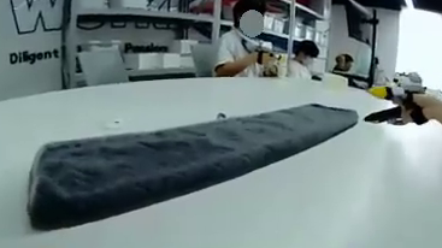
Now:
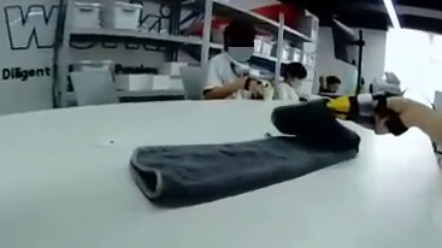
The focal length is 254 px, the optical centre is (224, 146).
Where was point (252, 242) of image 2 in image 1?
[257, 230]
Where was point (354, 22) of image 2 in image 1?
[368, 1]
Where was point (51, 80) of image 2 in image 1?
[59, 61]
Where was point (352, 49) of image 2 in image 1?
[365, 28]
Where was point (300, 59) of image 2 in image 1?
[312, 37]
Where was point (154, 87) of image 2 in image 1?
[165, 65]
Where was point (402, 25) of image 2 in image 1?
[416, 6]
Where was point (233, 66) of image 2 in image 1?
[244, 43]
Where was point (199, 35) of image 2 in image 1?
[209, 13]
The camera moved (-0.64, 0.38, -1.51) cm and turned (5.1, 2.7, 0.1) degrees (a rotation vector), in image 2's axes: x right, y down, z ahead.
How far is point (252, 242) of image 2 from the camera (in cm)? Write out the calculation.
Same point in image 1: (257, 230)
Lens distortion: too large to triangulate
Depth ≈ 22.8 cm
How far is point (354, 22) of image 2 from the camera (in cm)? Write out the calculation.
Same point in image 1: (368, 1)
Lens distortion: too large to triangulate
Depth ≈ 527.2 cm
